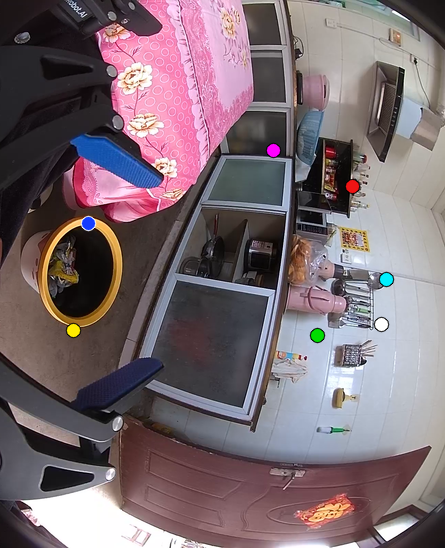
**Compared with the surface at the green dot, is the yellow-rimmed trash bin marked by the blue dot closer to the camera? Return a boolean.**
True

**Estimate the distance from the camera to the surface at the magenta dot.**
1.47 m

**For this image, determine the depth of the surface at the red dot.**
1.72 m

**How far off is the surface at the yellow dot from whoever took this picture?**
0.67 m

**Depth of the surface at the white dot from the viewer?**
1.28 m

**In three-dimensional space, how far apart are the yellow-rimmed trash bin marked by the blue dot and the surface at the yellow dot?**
0.51 m

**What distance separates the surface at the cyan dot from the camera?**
1.43 m

